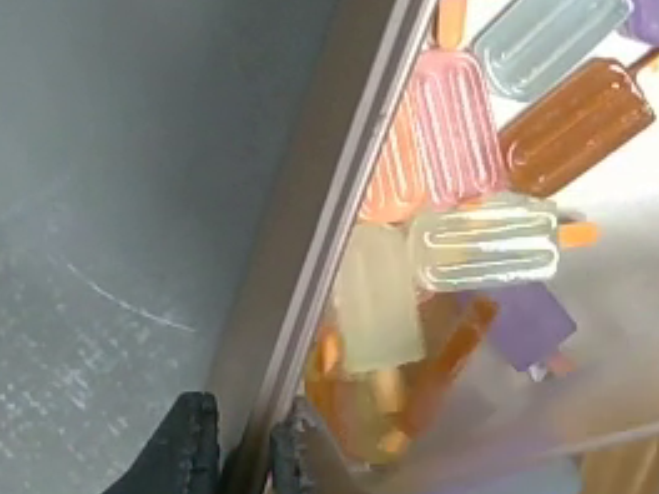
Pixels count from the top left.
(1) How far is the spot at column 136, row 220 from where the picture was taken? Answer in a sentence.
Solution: The spot at column 136, row 220 has a depth from the camera of 177 millimeters.
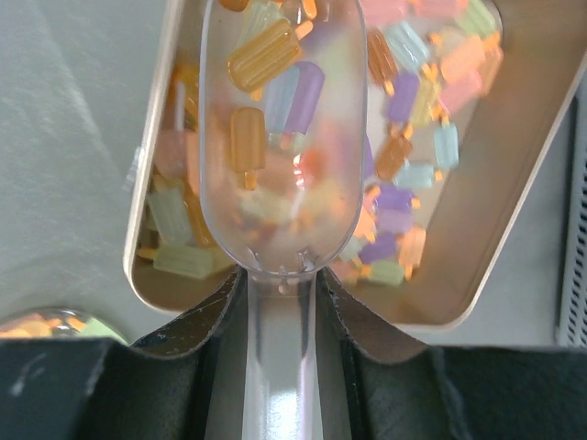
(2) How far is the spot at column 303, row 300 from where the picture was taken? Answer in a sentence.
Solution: The spot at column 303, row 300 has a depth from the camera of 134 millimeters.
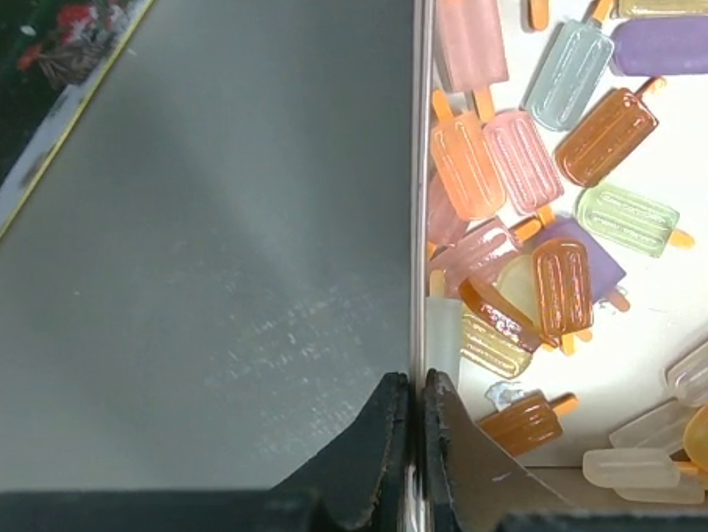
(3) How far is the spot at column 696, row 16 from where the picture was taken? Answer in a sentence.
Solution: The spot at column 696, row 16 has a depth from the camera of 150 millimeters.
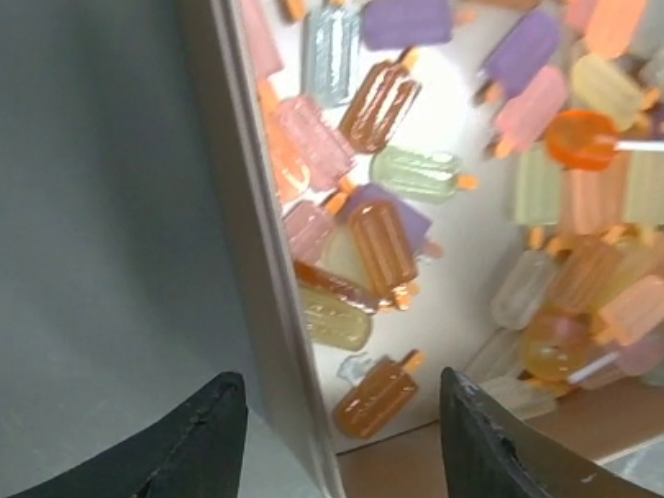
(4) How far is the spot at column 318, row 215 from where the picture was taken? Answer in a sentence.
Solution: The spot at column 318, row 215 has a depth from the camera of 194 millimeters.
